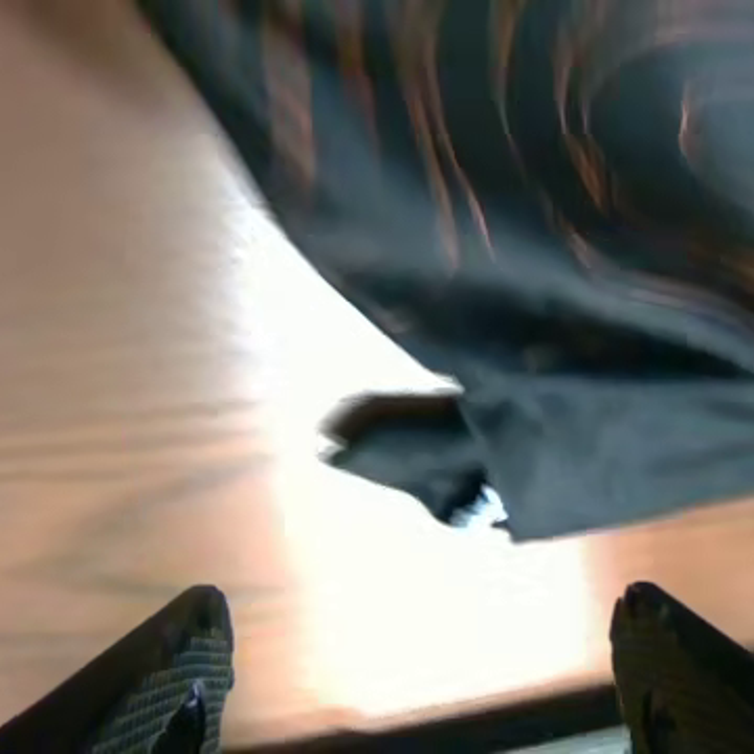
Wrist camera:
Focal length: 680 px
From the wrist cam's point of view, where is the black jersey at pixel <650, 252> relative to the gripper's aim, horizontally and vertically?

Approximately 5.3 centimeters to the right and 2.9 centimeters up.

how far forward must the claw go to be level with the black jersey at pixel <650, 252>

I'd say 8.4 centimeters.

